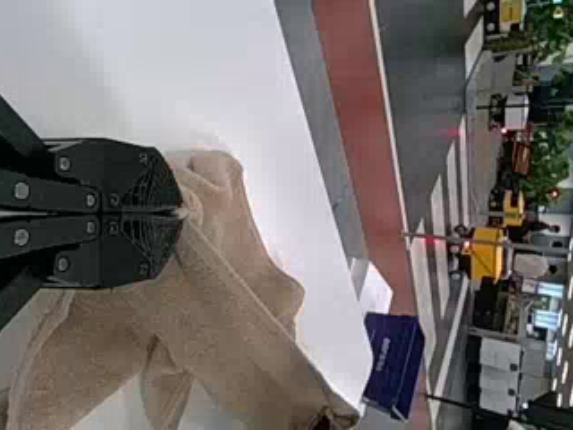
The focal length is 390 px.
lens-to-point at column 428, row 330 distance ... 4.90 metres
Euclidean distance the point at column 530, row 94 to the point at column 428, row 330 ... 5.34 metres
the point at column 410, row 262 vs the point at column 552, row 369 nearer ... the point at column 410, row 262
